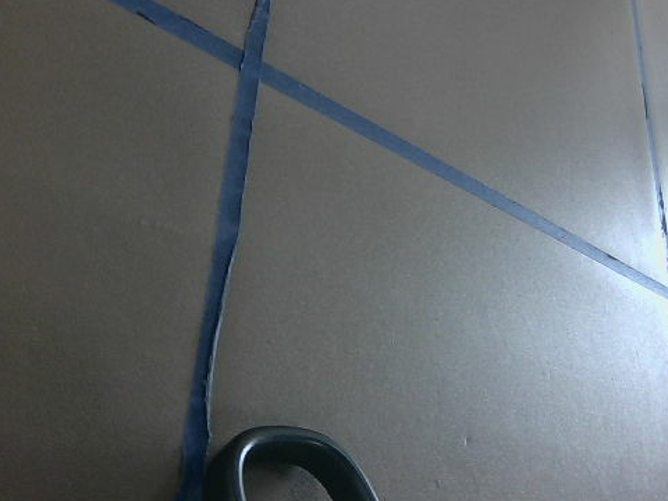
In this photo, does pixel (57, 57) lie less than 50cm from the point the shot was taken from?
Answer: Yes
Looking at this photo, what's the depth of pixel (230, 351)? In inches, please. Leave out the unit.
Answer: 9.4
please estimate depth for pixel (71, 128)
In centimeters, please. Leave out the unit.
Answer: 21.9
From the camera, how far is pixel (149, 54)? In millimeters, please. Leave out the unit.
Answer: 245
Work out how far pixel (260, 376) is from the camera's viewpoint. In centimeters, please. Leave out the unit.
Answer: 24.5
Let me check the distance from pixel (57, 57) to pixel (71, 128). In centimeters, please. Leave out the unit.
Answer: 2.6
